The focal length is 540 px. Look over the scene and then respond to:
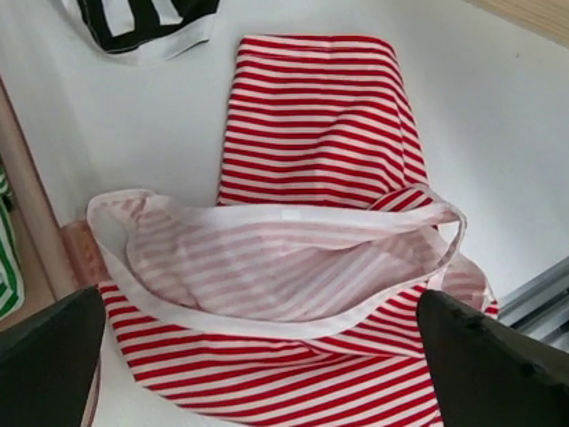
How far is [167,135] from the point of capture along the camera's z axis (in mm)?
426

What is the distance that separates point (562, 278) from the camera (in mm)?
491

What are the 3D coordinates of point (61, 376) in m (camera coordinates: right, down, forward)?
(-0.049, 0.036, 0.115)

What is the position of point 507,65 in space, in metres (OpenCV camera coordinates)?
(0.210, -0.139, 0.513)

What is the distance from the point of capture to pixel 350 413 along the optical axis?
1.189 feet

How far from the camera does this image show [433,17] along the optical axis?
1.648 feet

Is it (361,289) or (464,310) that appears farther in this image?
(361,289)

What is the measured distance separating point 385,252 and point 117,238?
20.2cm

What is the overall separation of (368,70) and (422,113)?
73 mm

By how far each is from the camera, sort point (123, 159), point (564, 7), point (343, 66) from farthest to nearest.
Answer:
1. point (564, 7)
2. point (343, 66)
3. point (123, 159)

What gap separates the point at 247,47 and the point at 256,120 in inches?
2.45

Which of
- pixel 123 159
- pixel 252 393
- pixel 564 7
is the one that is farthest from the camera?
pixel 564 7

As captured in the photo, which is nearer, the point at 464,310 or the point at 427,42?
the point at 464,310

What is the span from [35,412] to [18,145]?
9.33 inches

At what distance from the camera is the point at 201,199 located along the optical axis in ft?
1.396

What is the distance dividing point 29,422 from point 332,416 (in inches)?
11.38

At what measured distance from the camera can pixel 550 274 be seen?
19.24 inches

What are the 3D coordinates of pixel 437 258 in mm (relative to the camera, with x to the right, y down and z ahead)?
(118, 35, 415)

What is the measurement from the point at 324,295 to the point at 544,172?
0.268m

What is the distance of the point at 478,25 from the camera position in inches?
20.19

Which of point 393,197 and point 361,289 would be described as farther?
point 393,197

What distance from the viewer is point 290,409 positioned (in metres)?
0.354

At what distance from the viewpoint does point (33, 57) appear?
0.412 m
